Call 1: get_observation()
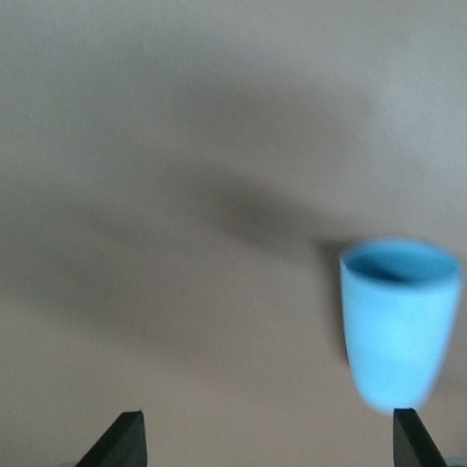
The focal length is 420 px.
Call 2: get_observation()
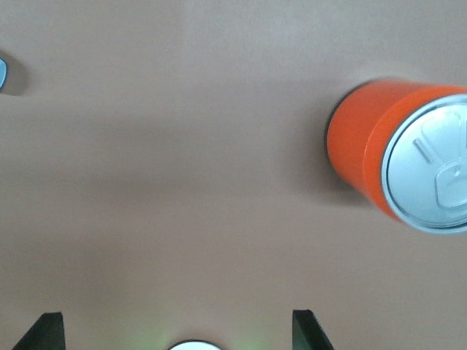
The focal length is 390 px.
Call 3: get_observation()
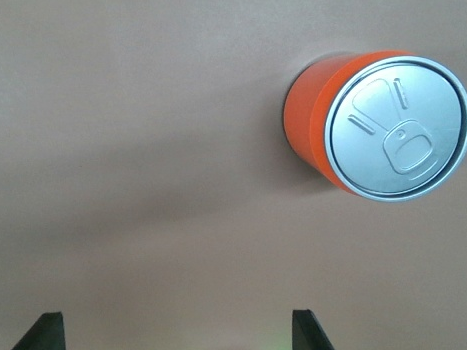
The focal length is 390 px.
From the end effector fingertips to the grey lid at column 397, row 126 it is 364 mm.
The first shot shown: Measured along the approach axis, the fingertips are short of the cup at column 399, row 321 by 124 mm.
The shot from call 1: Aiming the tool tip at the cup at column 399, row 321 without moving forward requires 81 mm right and 5 mm up.
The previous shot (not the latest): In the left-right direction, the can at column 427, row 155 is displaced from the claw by 266 mm right.
